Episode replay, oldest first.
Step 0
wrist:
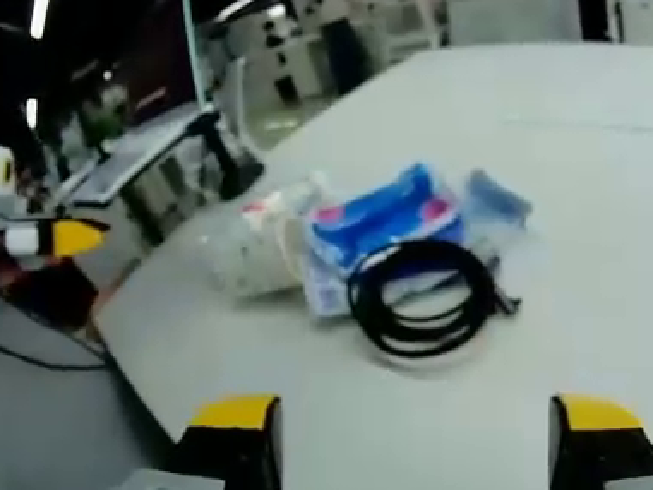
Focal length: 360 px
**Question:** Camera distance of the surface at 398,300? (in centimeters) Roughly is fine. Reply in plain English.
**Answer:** The depth is 29 centimetres.

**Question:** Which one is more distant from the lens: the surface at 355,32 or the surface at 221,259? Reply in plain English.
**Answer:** The surface at 355,32 is the more distant one.

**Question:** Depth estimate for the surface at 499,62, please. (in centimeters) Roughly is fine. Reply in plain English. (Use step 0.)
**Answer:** It's 72 centimetres away.

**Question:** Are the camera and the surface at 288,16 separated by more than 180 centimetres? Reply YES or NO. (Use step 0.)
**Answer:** YES

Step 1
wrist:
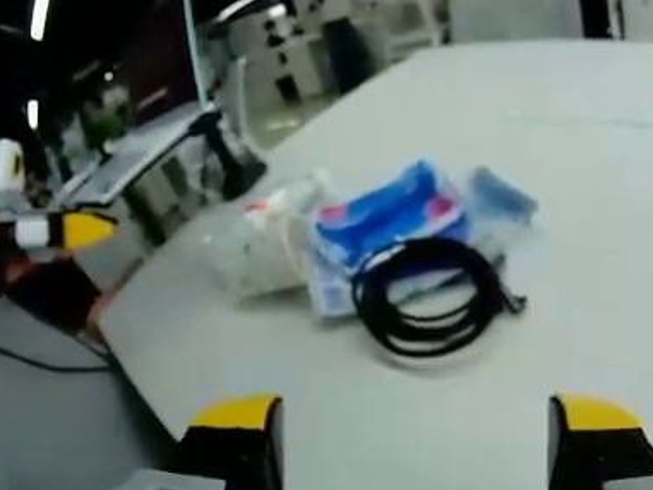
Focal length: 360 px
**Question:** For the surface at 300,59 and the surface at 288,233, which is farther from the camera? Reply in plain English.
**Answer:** That would be the surface at 300,59.

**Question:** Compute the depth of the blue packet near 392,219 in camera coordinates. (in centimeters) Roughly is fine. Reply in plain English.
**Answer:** I'd estimate 34 centimetres.

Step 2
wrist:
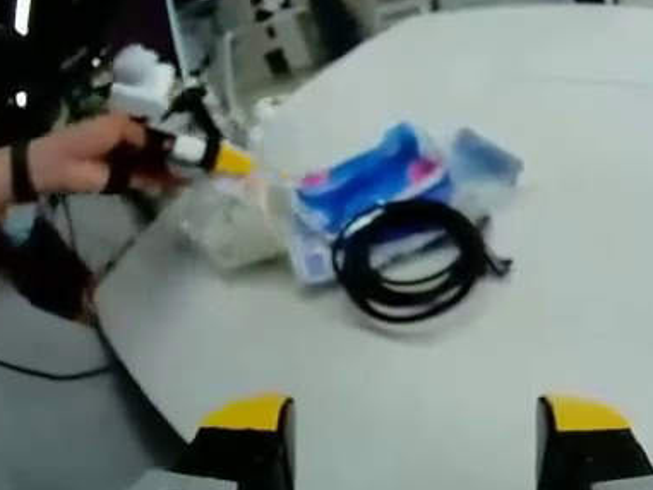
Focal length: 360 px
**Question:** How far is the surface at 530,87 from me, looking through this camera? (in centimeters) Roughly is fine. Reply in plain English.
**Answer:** Maybe 39 centimetres.

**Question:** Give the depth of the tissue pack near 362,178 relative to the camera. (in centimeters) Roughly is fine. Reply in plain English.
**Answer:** I'd say 33 centimetres.

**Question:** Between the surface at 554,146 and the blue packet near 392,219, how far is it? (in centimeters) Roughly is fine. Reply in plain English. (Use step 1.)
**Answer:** I get 23 centimetres.

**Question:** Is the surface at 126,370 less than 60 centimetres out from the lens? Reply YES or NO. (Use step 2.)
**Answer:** YES

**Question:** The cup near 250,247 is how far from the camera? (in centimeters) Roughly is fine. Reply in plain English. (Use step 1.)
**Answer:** 33 centimetres, roughly.

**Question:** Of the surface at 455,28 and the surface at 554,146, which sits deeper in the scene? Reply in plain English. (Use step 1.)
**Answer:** It's the surface at 455,28.

